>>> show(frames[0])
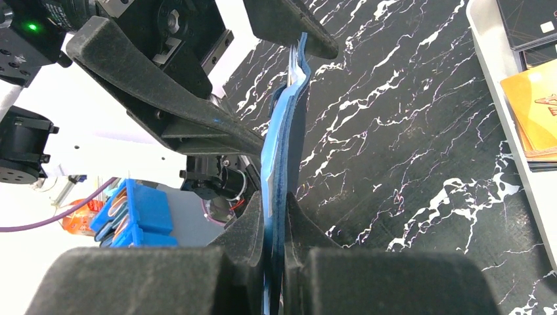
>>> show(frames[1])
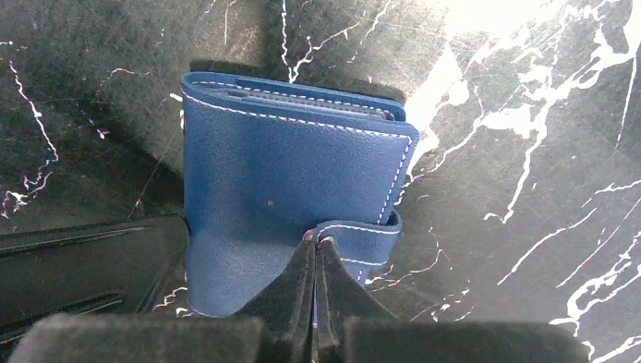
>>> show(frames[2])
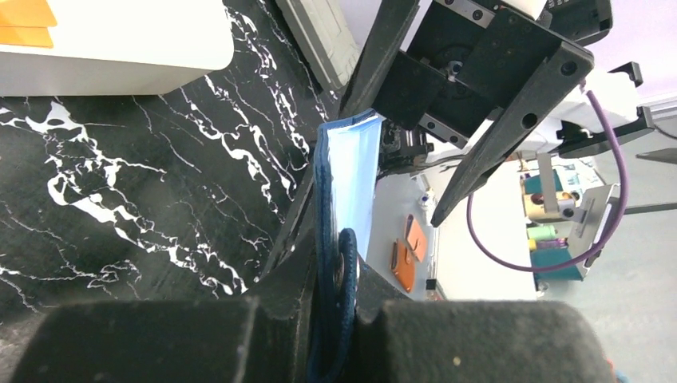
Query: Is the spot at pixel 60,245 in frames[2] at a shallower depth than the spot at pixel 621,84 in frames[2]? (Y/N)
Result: Y
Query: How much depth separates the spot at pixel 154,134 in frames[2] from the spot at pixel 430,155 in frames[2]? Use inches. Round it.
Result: 9 inches
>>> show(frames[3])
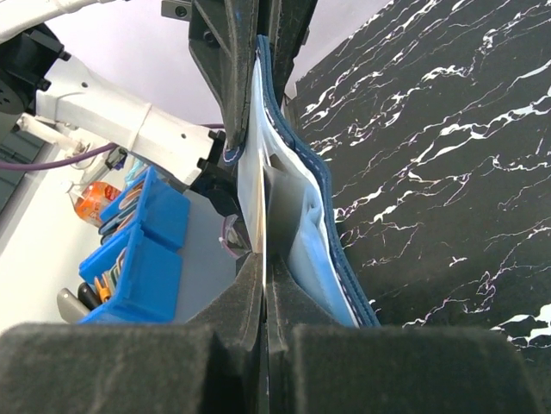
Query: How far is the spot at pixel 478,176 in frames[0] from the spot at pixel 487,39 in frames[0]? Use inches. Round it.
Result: 7 inches
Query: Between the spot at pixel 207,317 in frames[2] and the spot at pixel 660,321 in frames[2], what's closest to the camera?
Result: the spot at pixel 207,317 in frames[2]
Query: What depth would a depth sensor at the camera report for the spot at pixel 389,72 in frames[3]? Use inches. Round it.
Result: 22 inches
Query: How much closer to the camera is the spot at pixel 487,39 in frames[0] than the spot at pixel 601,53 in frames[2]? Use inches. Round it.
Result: 12 inches
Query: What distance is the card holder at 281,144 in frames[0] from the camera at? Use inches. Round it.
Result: 4 inches
